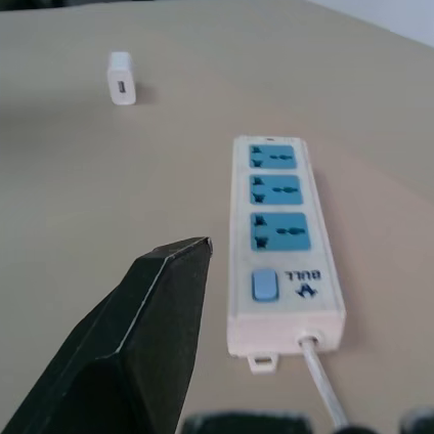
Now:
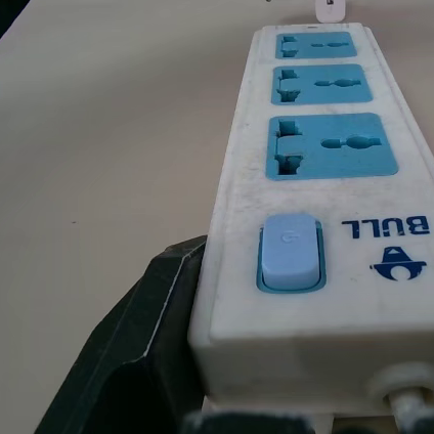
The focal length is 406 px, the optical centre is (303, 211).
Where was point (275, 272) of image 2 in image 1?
moved
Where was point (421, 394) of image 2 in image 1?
on the gripper
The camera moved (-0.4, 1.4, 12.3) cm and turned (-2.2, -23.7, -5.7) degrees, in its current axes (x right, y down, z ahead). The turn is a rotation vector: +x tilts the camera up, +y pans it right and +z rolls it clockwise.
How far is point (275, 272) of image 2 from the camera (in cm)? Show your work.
Same point in image 1: it moved, so can't triangulate
Depth ~ 7.1 cm
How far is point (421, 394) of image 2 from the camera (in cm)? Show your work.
Same point in image 1: it moves with the camera, so can't triangulate
Depth ~ 7.1 cm
